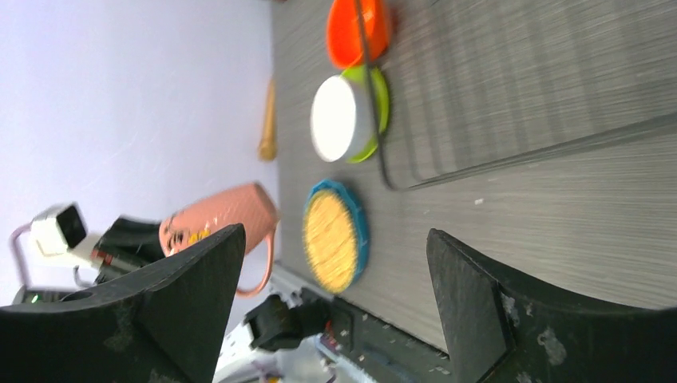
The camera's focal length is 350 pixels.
* **left or right from the jaws to the pink mug:** Left.
* **forward TCP travel left to the white bowl @ x=342, y=121:** 294 mm.
* **the white bowl @ x=342, y=121 offset from gripper (L/R):** 4 mm to the right.
* **axial distance tip to the pink mug:** 125 mm.
* **finger-to-orange bowl @ x=344, y=41 gap:** 428 mm.
* **the lime-green plate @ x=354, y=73 left-right relation to gripper:** Right.
